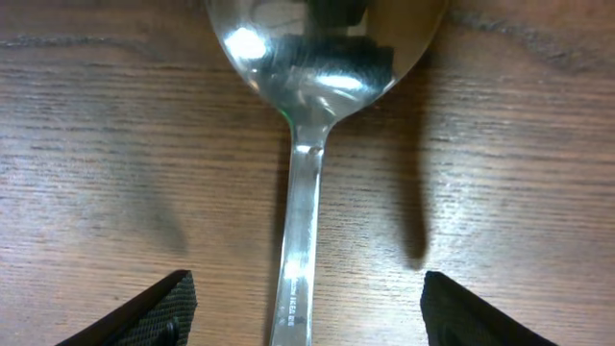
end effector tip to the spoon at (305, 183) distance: 3 centimeters
